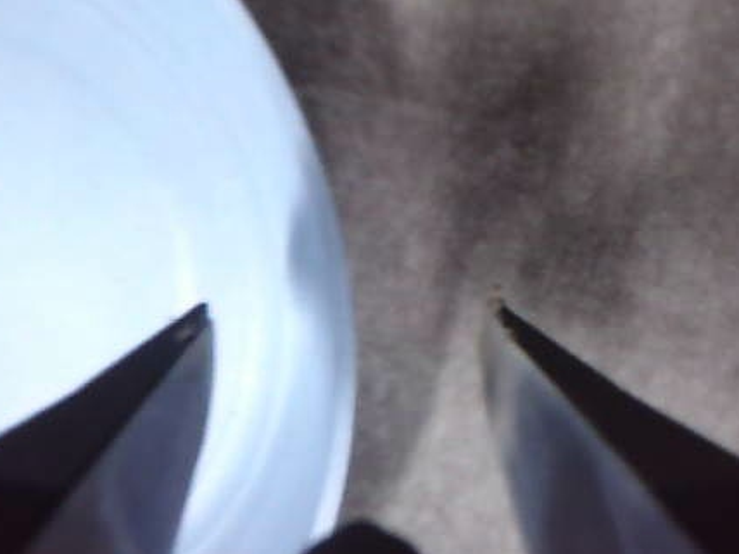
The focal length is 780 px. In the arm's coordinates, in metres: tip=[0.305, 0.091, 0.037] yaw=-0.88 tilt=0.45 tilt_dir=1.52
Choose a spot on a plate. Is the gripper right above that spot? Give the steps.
Plate: pixel (49, 142)
Where the gripper would land: (399, 320)
Error right in the picture ≈ -0.074 m
Error up in the picture ≈ 0.033 m
Picture right, in the arm's axes = (cos(yaw), sin(yaw)) = (cos(-0.88), sin(-0.88)) = (0.637, -0.771)
Picture up, in the arm's axes = (-sin(yaw), cos(yaw)) = (0.771, 0.637)
Move = error right × picture right + error up × picture up = -0.074 × (0.637, -0.771) + 0.033 × (0.771, 0.637) = (-0.022, 0.078) m
Goal = tip + move = (0.305, 0.091) + (-0.022, 0.078) = (0.283, 0.169) m
Length of the move = √((-0.022)² + 0.078²) = 0.081 m
Lined up (within 0.02 m)? 0.081 ≥ 0.02, so no
